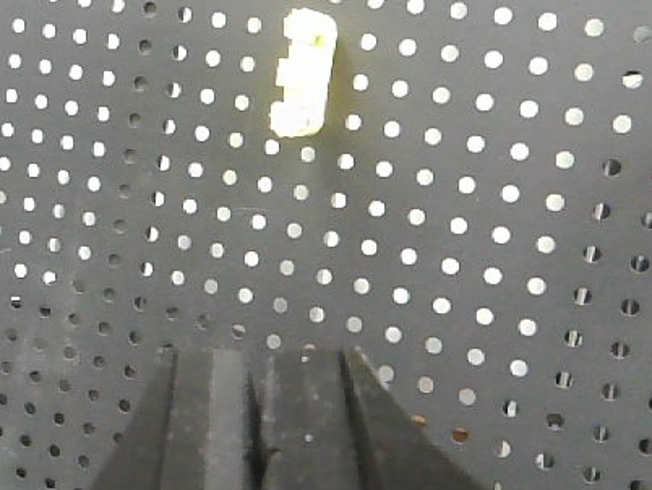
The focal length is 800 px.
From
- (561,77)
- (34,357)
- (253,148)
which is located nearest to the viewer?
(561,77)

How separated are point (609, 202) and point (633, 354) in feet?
0.187

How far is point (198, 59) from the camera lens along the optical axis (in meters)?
0.338

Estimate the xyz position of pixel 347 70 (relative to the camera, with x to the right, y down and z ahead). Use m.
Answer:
(0.009, -0.070, 0.322)

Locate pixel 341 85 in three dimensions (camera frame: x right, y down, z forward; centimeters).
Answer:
(0.6, -6.5, 32.3)

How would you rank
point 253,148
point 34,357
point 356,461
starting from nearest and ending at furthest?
point 356,461
point 253,148
point 34,357

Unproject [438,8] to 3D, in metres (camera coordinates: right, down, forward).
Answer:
(0.043, -0.091, 0.310)

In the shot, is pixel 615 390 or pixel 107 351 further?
pixel 107 351

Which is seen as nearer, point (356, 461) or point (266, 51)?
point (356, 461)

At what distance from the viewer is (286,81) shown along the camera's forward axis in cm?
30.1

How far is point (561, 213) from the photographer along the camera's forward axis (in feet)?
1.020

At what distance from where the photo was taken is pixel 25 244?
1.220 feet

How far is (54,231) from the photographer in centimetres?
36.7

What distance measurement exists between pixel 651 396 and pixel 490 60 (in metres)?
0.138

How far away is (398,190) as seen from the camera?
1.061 feet

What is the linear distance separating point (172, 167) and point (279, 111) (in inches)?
2.73

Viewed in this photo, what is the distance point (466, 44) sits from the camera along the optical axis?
0.309 m

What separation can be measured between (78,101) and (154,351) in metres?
0.119

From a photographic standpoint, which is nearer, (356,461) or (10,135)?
(356,461)

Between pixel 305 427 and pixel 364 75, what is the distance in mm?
243

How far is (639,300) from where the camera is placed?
30.9cm

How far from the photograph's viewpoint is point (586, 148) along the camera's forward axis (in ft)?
1.001

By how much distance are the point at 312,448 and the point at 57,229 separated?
0.991 ft
